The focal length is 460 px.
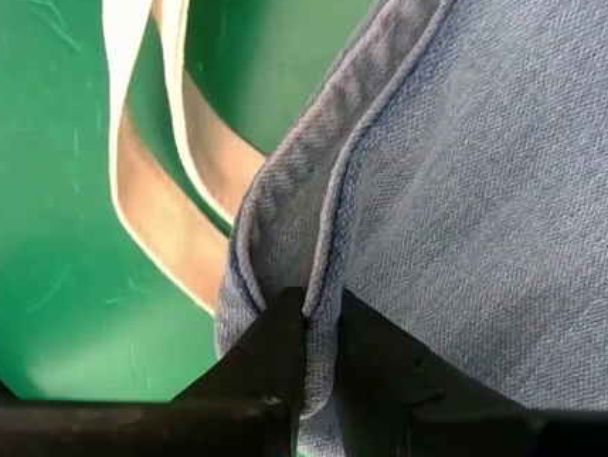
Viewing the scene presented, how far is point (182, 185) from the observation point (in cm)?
16.6

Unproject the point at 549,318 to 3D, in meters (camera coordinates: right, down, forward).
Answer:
(0.072, 0.027, 0.144)

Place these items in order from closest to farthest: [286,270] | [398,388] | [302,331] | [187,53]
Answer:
[398,388]
[302,331]
[286,270]
[187,53]

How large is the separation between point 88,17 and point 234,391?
0.14 metres

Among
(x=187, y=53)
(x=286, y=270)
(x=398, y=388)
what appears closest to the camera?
(x=398, y=388)

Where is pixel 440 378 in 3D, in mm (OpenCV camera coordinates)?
(19, 21, 66)

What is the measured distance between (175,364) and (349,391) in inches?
4.85

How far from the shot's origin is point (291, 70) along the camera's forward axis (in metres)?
0.14

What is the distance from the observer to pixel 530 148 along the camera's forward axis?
0.14m

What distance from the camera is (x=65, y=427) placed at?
1.33 inches

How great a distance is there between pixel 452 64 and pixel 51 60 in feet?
0.45

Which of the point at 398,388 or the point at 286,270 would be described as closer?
the point at 398,388

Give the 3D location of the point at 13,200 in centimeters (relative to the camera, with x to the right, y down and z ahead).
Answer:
(-12.1, -1.2, 18.0)

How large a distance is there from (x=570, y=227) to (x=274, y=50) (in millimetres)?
103

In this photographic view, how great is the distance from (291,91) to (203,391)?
0.356 ft

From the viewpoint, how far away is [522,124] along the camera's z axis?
13.5 centimetres

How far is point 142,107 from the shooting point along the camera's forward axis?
0.518ft

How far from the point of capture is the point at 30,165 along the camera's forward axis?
0.17 meters

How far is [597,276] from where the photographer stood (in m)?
0.14

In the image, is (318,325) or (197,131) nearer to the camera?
(318,325)

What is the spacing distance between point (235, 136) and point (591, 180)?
0.11 m

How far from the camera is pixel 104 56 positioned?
0.503ft

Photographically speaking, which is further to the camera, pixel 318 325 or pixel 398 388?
pixel 318 325
